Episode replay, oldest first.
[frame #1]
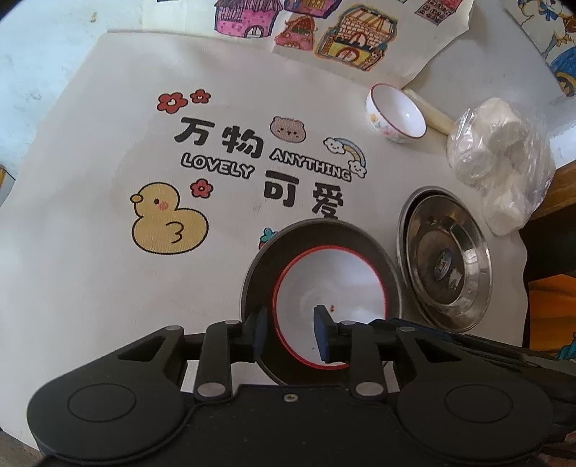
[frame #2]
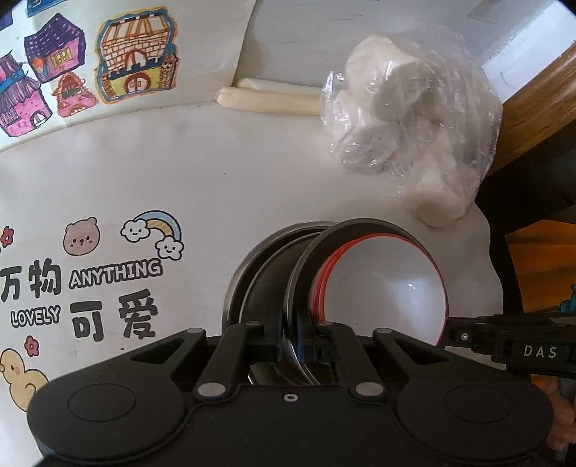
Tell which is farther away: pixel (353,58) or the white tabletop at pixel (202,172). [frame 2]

the white tabletop at pixel (202,172)

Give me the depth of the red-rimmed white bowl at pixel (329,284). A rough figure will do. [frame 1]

170 mm

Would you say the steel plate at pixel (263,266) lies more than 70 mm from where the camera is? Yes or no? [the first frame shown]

yes

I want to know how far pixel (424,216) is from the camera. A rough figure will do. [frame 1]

270 mm

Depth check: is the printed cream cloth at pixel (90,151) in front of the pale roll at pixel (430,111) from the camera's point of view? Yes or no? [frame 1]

yes

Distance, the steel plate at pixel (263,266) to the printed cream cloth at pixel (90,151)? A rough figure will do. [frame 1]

199 mm

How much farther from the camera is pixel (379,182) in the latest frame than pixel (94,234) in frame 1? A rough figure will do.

109 mm

